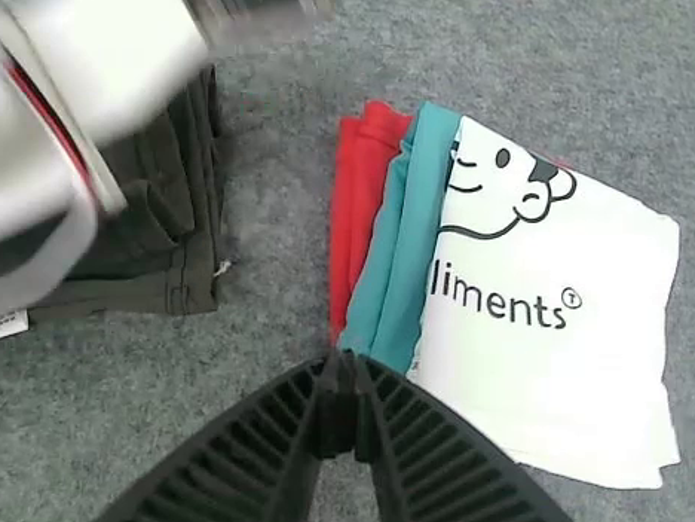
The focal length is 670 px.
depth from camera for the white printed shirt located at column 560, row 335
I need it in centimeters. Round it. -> 34 cm
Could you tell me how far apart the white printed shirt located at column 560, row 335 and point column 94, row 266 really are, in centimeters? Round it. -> 23 cm
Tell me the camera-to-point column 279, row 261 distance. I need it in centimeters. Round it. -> 35 cm
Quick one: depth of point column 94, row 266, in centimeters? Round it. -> 30 cm
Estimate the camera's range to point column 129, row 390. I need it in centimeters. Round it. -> 30 cm
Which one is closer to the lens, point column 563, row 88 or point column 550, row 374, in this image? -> point column 550, row 374
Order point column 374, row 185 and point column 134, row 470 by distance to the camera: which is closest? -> point column 134, row 470
